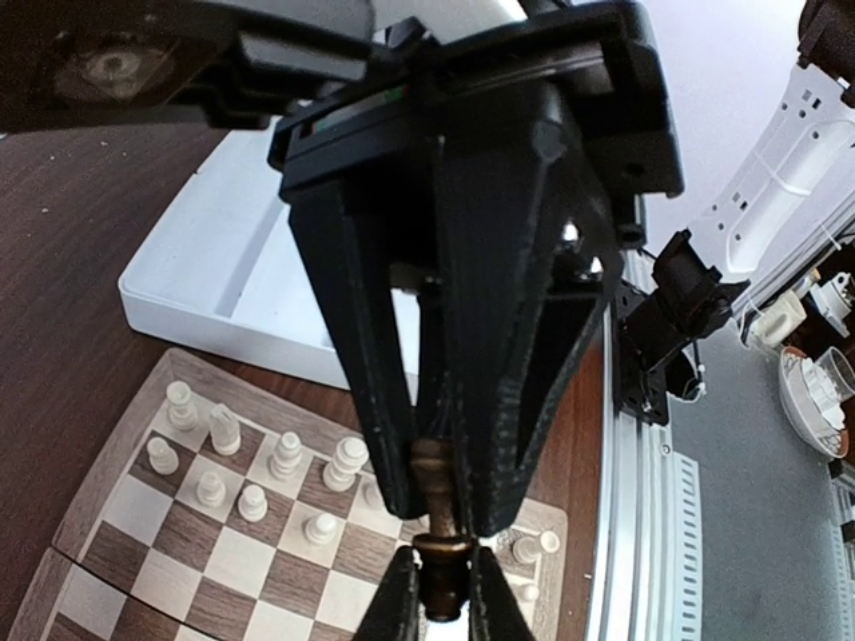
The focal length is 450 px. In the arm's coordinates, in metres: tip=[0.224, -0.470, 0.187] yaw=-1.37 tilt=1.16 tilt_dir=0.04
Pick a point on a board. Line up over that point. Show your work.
Board: at (201, 570)
Going straight down, the gripper lands at: (445, 566)
Offset right in the image ≈ -0.075 m
Offset up in the image ≈ 0.007 m
Image right, in the arm's axes = (cos(yaw), sin(yaw)) = (cos(-1.37), sin(-1.37)) = (0.199, -0.980)
Image up, in the arm's axes = (-sin(yaw), cos(yaw)) = (0.980, 0.199)
Move = offset right × image right + offset up × image up = -0.075 × (0.199, -0.980) + 0.007 × (0.980, 0.199) = (-0.008, 0.075) m
Target = tip + move = (0.224, -0.470) + (-0.008, 0.075) = (0.216, -0.395) m
Length of the move = √((-0.008)² + 0.075²) = 0.075 m
Lined up before the move (within 0.02 m)? 0.075 ≥ 0.02, so no
